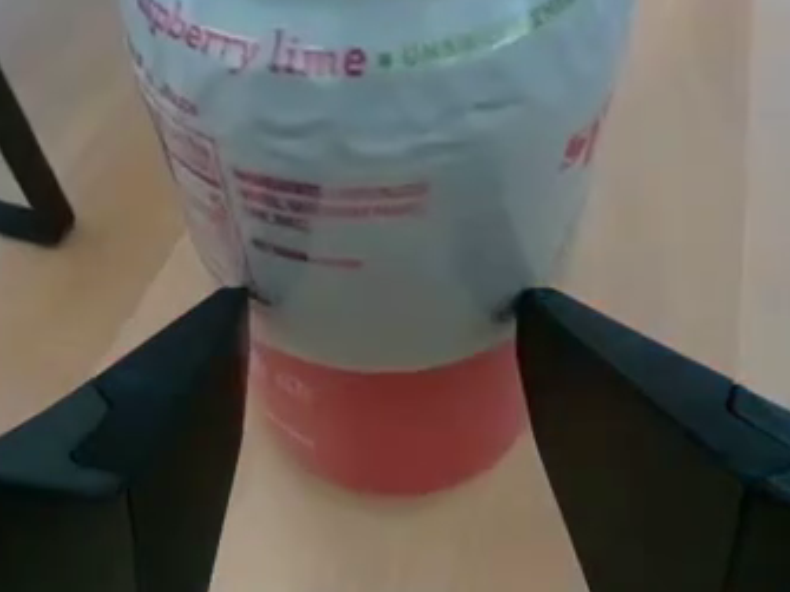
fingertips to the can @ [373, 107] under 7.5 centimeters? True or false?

true

